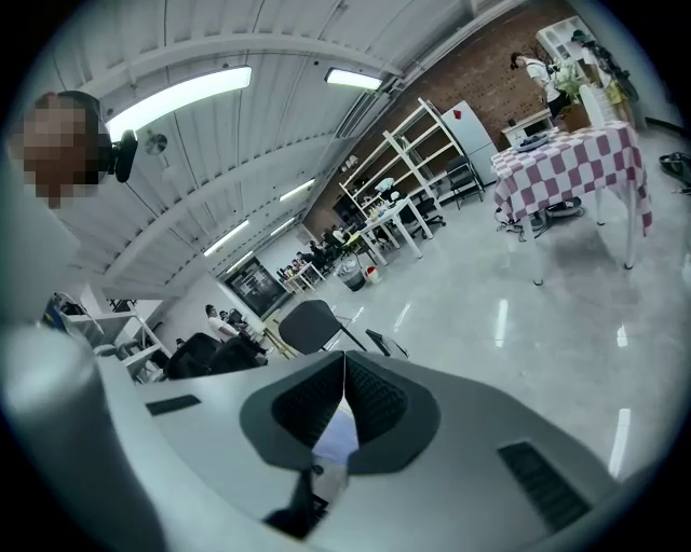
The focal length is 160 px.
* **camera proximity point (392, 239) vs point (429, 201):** point (429, 201)
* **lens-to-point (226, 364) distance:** 0.67 meters
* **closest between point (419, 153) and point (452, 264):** point (452, 264)
